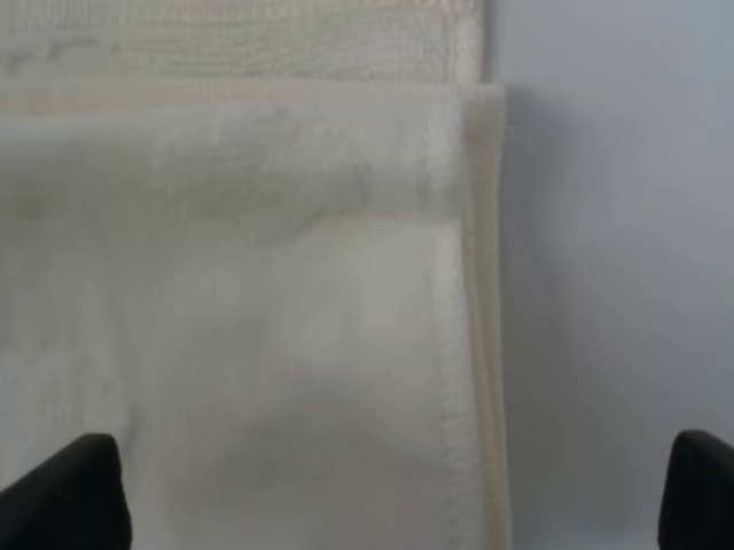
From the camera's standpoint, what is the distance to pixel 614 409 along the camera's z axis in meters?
0.16

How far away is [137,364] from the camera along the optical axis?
156 millimetres

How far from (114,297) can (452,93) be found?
0.09 meters

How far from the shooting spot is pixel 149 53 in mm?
149

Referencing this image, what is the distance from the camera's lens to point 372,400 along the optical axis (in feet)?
0.51

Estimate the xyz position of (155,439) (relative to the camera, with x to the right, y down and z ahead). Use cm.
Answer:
(-4.8, 3.6, 15.8)

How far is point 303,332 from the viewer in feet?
0.50

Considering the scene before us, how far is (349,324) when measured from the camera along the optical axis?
15.2 cm

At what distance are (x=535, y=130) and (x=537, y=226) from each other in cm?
2.1

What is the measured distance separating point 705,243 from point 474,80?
0.06 metres

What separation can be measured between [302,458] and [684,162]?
105mm

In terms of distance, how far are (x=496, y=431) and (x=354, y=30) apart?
3.59 inches

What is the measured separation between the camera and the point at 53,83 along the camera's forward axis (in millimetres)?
151

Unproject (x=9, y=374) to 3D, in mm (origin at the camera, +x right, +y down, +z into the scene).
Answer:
(-81, 22, 159)

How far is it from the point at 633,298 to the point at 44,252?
5.12 inches

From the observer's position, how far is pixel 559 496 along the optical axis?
164 mm

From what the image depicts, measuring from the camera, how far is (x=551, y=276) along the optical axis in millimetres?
155

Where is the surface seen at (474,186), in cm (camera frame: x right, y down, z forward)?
(2.2, -2.0, 14.9)
